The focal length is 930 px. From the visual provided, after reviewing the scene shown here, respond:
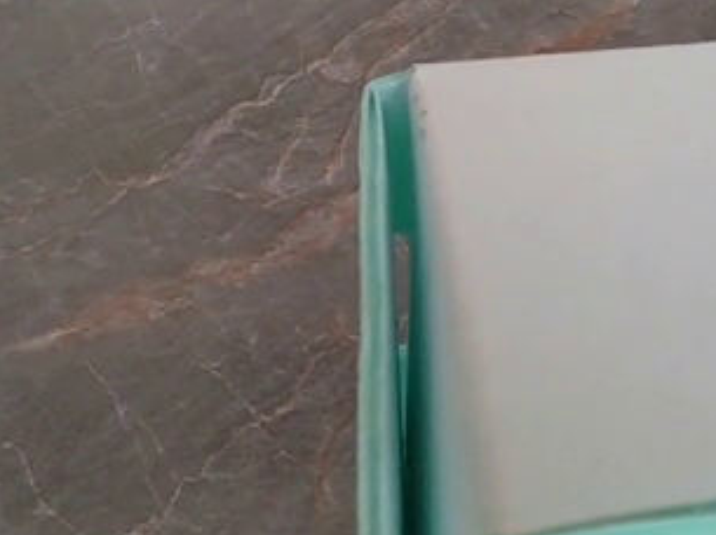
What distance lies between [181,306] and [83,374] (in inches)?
1.01

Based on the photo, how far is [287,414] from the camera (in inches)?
7.89

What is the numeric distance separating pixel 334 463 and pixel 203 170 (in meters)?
0.079

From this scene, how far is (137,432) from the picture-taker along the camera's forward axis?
19.9cm

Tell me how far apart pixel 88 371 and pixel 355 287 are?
62mm

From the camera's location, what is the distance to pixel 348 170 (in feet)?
0.742

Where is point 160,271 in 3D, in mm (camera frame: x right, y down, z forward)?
(-45, 1, 215)

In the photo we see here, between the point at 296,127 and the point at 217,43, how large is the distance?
33 millimetres

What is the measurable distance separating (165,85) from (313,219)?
2.11 inches

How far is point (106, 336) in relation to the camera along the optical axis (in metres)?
0.208

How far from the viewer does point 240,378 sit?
0.204 m

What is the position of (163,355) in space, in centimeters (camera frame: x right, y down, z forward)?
(-4.3, 1.9, 20.6)

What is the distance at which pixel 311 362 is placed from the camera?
0.674ft

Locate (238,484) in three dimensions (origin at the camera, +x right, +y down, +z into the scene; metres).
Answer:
(-0.025, 0.045, 0.194)

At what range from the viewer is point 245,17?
24.6cm

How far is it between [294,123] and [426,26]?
0.046 m

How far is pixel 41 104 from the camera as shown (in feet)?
0.768

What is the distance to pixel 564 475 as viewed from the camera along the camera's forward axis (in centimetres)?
5.9
